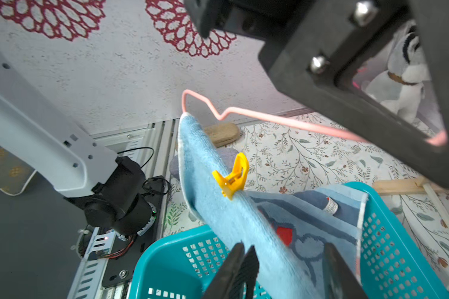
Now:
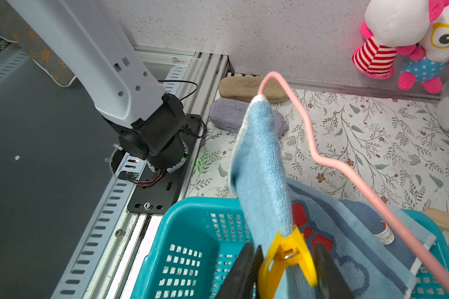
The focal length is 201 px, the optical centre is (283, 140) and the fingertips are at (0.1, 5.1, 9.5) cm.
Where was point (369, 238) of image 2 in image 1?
[320, 214]
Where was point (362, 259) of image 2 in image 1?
[318, 232]
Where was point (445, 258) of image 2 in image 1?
[381, 207]
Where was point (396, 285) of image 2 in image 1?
[349, 240]
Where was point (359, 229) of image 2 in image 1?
[310, 210]
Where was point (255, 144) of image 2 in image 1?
[194, 156]
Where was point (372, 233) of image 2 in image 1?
[321, 209]
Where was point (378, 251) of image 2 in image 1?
[329, 221]
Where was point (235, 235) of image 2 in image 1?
[213, 265]
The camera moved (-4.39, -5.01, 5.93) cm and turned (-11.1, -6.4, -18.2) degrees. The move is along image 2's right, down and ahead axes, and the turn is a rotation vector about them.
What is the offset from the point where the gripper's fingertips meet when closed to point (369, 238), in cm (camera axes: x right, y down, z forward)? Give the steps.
Same point in image 1: (320, 214)
Lens distortion: small
Corrected for the turn = (320, 214) rotated by (11.1, 6.4, 18.2) degrees = (322, 185)
Disparity in y = 185 - 238 = -53 px
Pixels from centre = 185 - 140 = 45 px
Depth = (focal length * move down - pixels from centre * move ahead) / disparity = (201 * (-5.01) - 45 * 5.93) / (-53) = (-1007.01 - 266.85) / (-53) = -1273.86 / (-53) = 24.0 cm
Right of the camera ~ 10.3 cm
Down from the camera ~ 10.9 cm
Offset = (right, down, depth) - fingertips = (10.3, 10.9, 24.0) - (0.1, 5.1, 9.5) = (10.2, 5.8, 14.5) cm
Between the fingers? no
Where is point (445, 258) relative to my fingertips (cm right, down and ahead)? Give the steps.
Same point in image 1: (381, 207)
Lens distortion: small
Corrected for the turn = (381, 207) rotated by (11.1, 6.4, 18.2) degrees = (383, 199)
Disparity in x = 383 - 445 = -62 px
Pixels from centre = 383 - 283 = 100 px
Depth = (focal length * move right - pixels from centre * move ahead) / disparity = (201 * (-4.39) - 100 * 5.93) / (-62) = (-882.39 - 593) / (-62) = -1475.39 / (-62) = 23.8 cm
Right of the camera ~ 19.2 cm
Down from the camera ~ 13.0 cm
Offset = (right, down, depth) - fingertips = (19.2, 13.0, 23.8) - (0.1, 5.1, 9.5) = (19.1, 7.9, 14.3) cm
Between the fingers? no
